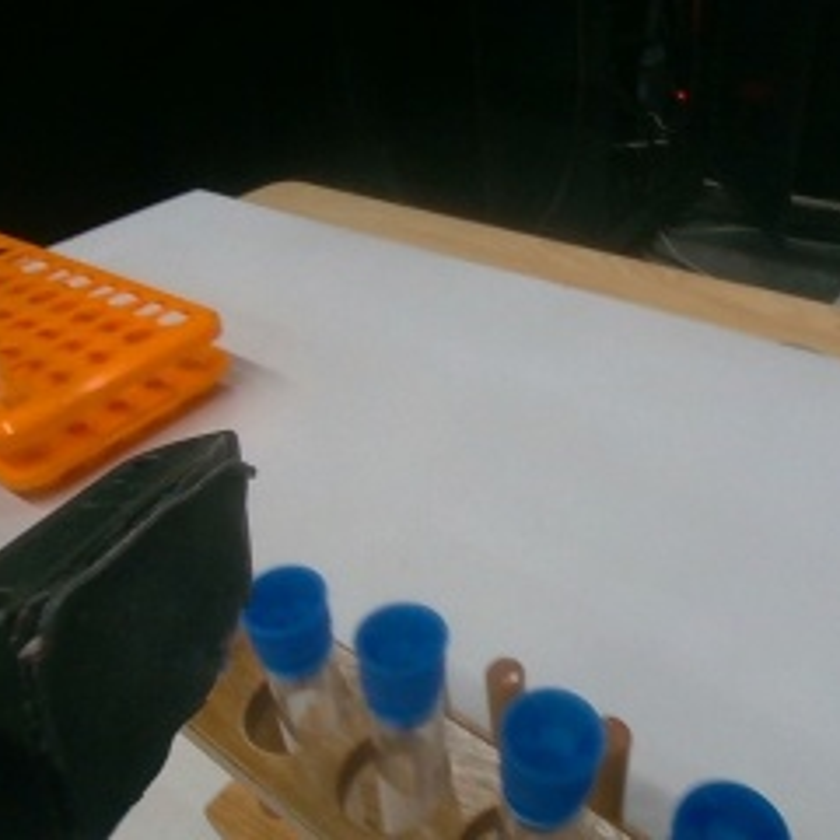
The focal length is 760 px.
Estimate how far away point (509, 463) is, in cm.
36.7
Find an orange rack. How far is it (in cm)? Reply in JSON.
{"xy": [110, 358], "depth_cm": 37.1}
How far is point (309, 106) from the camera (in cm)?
161.8
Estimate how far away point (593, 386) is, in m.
0.417
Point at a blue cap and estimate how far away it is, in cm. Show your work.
Pixel: (554, 740)
Edges: (502, 759), (600, 759)
Size in pixels = 600 - 502 = 98 px
Physical size ≈ 1.5 cm
Depth = focal length × physical size / size in pixels = 760 × 1.5 / 98 = 11.6 cm
